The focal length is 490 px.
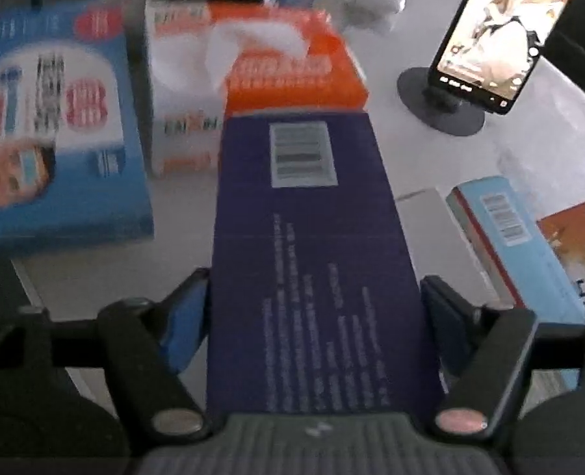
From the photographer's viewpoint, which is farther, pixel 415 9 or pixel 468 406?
pixel 415 9

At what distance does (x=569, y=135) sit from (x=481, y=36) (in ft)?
0.630

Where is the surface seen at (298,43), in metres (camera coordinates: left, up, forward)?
(-0.003, 0.112, 0.266)

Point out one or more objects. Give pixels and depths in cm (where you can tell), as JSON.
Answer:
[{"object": "long dark purple box", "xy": [310, 260]}, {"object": "stand", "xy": [444, 108]}, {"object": "orange-and-white tissue box", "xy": [251, 59], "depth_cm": 25.7}, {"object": "blue box", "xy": [47, 130], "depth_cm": 22.1}]

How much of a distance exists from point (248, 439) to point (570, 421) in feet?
0.147

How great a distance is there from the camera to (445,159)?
14.12 inches

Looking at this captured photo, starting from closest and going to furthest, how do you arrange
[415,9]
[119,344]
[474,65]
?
[119,344] → [474,65] → [415,9]

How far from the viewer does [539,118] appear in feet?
1.409

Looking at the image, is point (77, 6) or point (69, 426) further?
point (77, 6)

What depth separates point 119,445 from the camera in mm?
58

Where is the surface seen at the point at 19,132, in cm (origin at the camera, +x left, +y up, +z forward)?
(14.0, 4.9, 21.6)

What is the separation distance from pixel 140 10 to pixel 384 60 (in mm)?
228

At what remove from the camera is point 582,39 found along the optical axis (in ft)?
3.017

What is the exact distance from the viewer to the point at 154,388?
0.241 ft

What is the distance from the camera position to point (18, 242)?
7.73 inches

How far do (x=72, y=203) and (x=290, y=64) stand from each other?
0.144 meters

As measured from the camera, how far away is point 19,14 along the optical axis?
0.261 meters

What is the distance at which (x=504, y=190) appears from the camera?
0.242m
